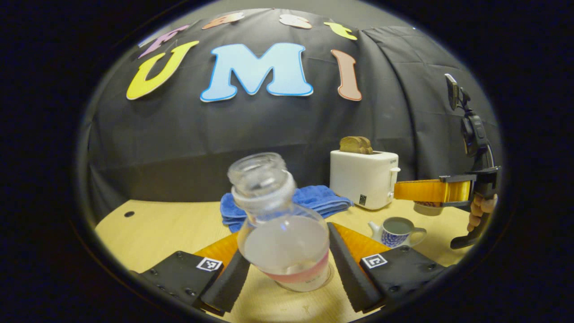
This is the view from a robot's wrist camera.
The spot at [265, 129] is at a depth of 42.8 centimeters.
The spot at [372, 120] is at a depth of 55.1 centimeters.
The spot at [235, 160] is at a depth of 42.4 centimeters.
The spot at [183, 220] is at a depth of 30.6 centimeters.
The spot at [407, 143] is at a depth of 54.3 centimeters.
